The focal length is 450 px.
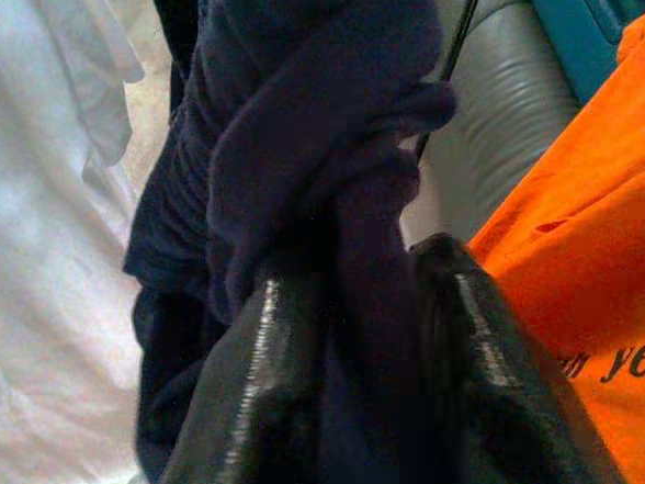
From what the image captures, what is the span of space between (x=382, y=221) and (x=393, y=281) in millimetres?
11

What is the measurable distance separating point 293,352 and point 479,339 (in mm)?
28

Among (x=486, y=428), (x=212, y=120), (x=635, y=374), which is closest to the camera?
(x=486, y=428)

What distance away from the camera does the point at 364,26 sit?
7.1 cm

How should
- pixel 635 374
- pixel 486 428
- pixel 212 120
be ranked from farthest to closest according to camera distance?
pixel 635 374 → pixel 212 120 → pixel 486 428

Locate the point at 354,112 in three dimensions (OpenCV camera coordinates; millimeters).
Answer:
(5, -22, 76)

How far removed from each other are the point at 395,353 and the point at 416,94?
46 millimetres

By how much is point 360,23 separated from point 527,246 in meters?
0.304

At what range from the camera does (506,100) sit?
0.695 meters

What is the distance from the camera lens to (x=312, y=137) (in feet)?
0.253

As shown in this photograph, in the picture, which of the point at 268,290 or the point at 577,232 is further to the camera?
the point at 577,232

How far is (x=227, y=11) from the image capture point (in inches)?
3.01

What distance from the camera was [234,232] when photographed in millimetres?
86

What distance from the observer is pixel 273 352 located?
64 mm

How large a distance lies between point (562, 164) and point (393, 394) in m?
0.368

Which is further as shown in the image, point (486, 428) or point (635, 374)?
point (635, 374)

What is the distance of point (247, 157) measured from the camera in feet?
0.260

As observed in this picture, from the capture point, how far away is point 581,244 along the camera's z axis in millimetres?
285

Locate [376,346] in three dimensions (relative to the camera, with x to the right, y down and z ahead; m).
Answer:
(0.010, 0.018, 0.079)

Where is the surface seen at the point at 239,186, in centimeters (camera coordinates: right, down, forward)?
(-1.5, -1.0, 8.2)

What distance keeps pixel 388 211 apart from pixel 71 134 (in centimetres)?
41.8

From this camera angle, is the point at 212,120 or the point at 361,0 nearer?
the point at 361,0

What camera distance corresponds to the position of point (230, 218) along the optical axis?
0.279 feet
